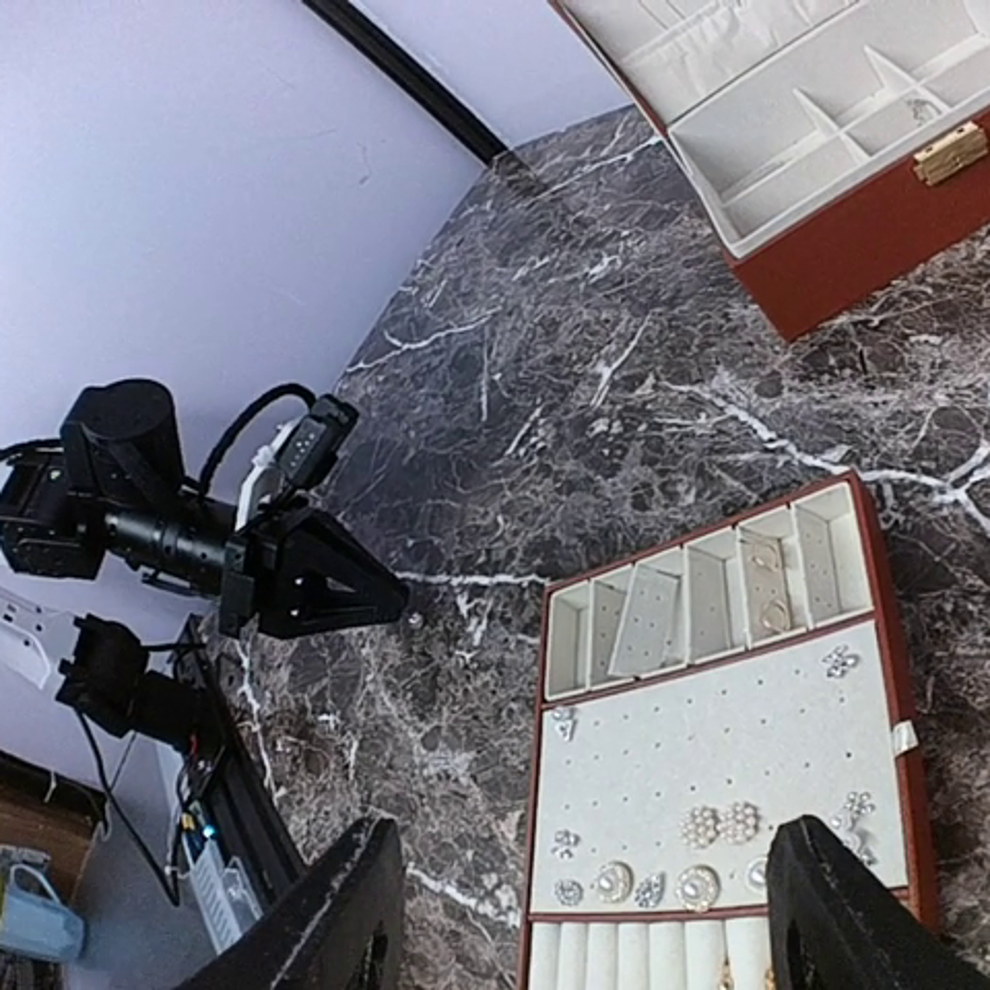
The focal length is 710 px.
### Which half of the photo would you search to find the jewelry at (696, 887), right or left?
right

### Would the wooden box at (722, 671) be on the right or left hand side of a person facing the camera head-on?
left

